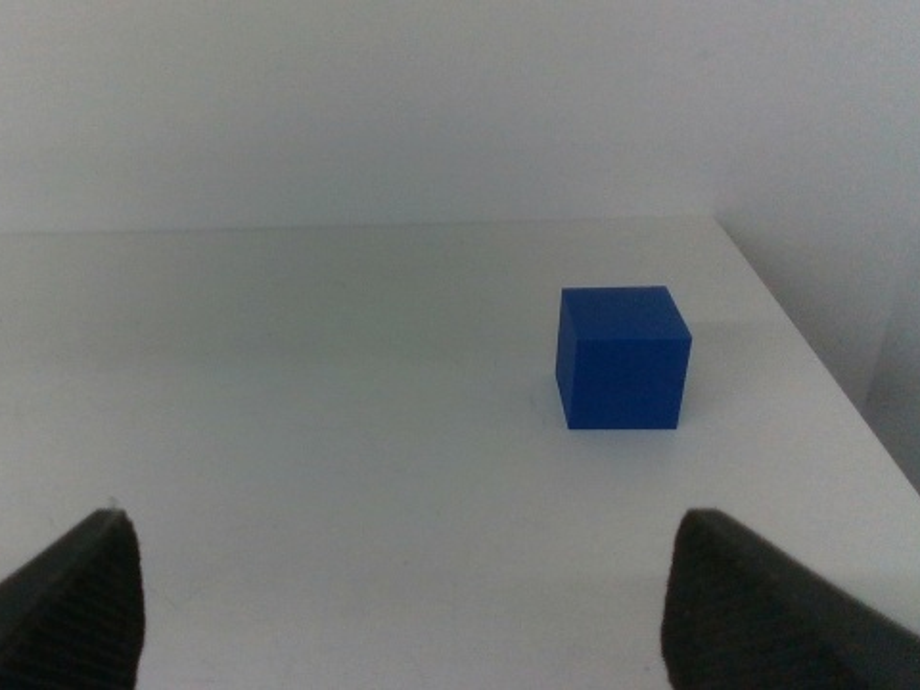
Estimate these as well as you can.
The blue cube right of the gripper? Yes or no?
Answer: yes
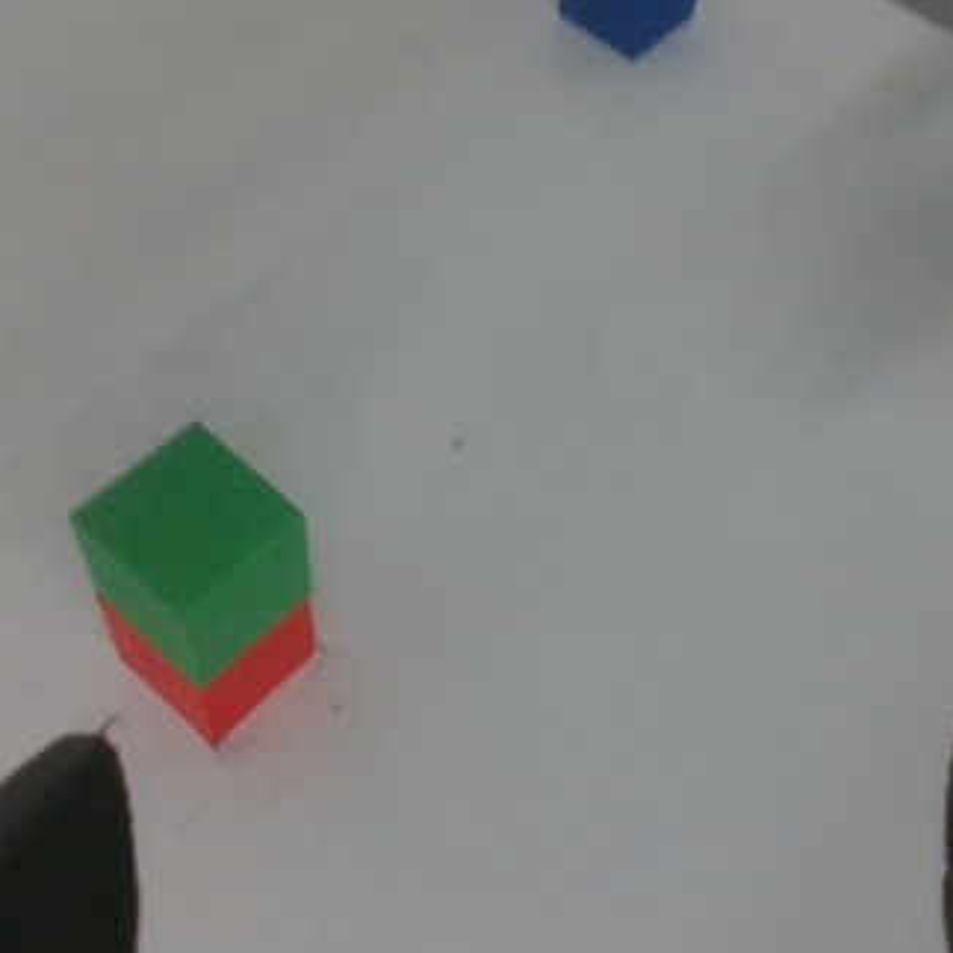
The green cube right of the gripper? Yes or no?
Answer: no
